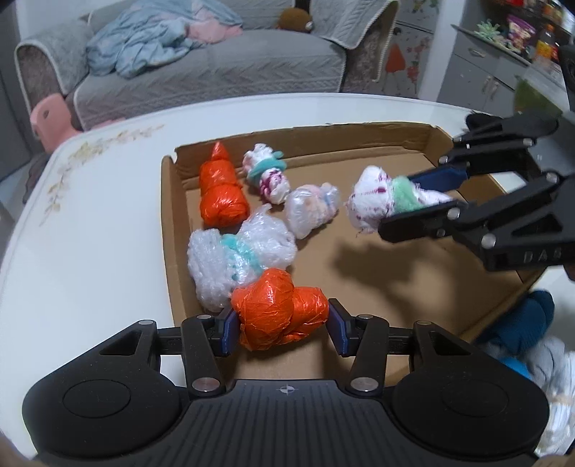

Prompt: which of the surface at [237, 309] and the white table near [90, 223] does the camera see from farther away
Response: white table near [90, 223]

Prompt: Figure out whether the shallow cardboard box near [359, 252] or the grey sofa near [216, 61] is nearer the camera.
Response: shallow cardboard box

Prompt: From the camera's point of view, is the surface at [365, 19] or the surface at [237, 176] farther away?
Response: surface at [365, 19]

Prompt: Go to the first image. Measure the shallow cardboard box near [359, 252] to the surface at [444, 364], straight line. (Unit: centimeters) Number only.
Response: 15.6

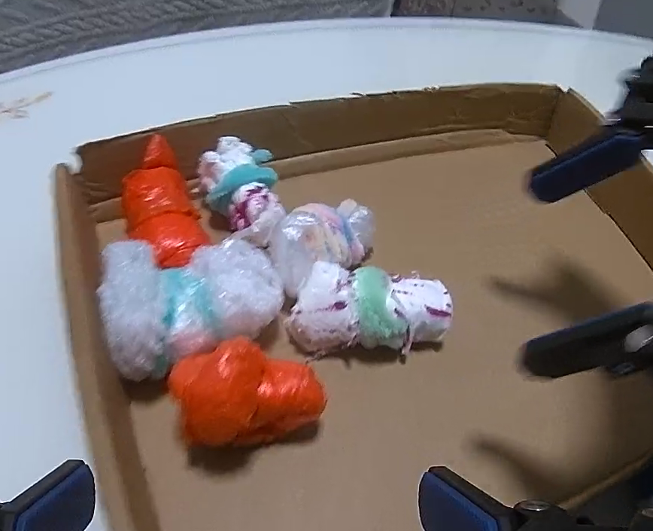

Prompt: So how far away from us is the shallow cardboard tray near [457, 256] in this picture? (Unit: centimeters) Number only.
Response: 29.7

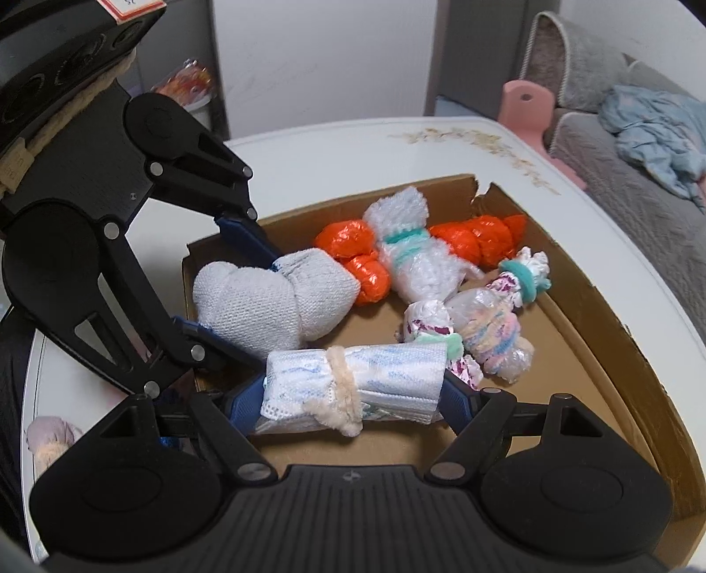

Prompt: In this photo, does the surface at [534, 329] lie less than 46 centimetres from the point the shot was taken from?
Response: yes

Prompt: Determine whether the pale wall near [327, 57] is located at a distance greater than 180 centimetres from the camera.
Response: no

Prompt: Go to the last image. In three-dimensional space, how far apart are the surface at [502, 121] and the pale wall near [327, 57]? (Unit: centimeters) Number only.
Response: 67.1

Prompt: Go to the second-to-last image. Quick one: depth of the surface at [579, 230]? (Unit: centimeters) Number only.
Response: 32.5

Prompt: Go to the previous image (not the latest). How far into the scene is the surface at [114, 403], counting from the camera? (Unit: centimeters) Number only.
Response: 19.2

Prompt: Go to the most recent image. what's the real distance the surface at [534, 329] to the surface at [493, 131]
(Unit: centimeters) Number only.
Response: 36.6

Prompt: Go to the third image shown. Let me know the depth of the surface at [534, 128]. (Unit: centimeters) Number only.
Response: 87.2

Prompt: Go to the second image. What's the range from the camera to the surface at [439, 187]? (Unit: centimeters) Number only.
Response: 33.3

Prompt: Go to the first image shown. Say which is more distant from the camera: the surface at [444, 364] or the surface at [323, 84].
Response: surface at [323, 84]

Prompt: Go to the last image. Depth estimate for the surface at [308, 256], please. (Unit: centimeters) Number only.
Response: 17.9

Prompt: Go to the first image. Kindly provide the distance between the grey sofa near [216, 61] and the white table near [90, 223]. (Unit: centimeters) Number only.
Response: 93.3

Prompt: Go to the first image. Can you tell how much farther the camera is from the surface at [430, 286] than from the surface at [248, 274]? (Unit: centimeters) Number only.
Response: 4.4

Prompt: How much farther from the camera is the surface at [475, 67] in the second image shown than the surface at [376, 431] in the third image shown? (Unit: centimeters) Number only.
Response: 29.1

